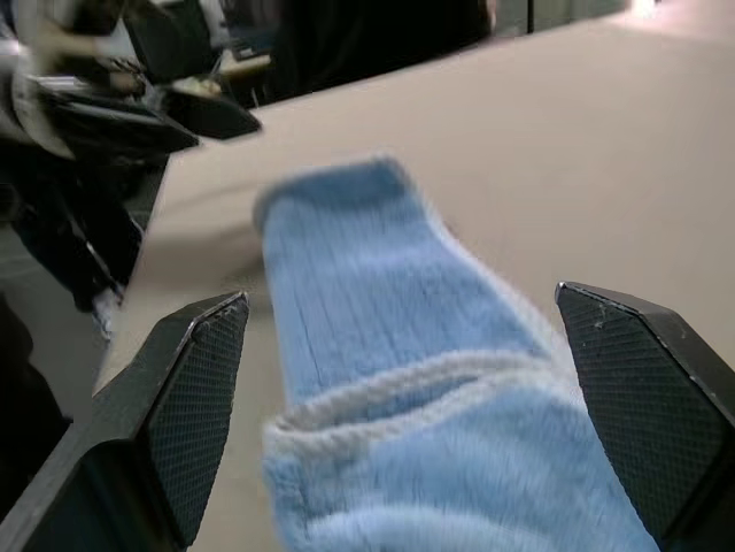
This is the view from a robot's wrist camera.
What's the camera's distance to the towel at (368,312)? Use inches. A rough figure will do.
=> Roughly 8 inches.
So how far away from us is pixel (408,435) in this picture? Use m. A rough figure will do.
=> I'd estimate 0.13 meters.
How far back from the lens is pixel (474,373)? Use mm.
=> It's 150 millimeters away.
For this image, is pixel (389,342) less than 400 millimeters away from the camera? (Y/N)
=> Y
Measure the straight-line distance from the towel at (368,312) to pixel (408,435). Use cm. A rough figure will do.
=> Approximately 8 centimeters.
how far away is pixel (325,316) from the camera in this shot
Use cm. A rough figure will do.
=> That's 21 centimeters.
